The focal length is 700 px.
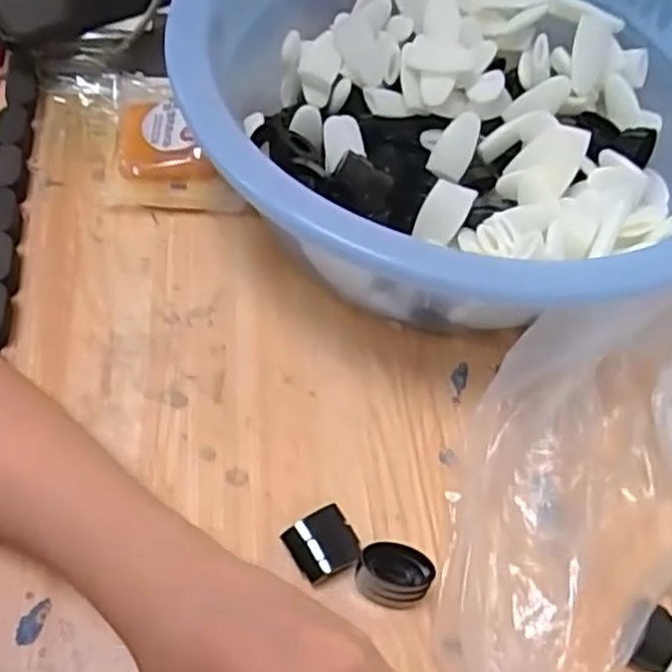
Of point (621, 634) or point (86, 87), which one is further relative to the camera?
point (86, 87)

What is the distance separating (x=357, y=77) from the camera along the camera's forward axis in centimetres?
50.9

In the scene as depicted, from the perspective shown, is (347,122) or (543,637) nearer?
(543,637)

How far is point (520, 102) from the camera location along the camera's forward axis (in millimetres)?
519

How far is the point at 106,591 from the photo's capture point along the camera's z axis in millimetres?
229

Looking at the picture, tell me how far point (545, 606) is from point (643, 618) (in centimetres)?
4.8

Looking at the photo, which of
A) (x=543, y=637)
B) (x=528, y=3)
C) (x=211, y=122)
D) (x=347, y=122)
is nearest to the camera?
(x=543, y=637)

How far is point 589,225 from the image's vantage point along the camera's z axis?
16.11 inches

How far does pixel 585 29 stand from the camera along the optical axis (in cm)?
52.5

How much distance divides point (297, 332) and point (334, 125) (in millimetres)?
145

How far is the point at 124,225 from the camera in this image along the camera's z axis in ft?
1.531

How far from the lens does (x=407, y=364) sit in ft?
1.406

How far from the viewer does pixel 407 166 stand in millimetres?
501

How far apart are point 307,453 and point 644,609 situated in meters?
0.184

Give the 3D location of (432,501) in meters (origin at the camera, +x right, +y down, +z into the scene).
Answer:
(0.051, 0.092, 0.376)

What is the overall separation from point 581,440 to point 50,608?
0.285 m

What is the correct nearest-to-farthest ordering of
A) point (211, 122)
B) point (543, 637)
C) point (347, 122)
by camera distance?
point (543, 637) < point (211, 122) < point (347, 122)

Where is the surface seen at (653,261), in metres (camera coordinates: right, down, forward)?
(0.144, -0.030, 0.343)

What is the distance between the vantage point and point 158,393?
39.4 cm

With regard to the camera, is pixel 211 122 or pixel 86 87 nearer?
pixel 211 122

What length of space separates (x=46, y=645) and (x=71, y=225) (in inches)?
10.60

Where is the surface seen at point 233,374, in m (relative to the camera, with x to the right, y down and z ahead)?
(-0.062, 0.025, 0.408)

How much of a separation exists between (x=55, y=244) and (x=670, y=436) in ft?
1.243
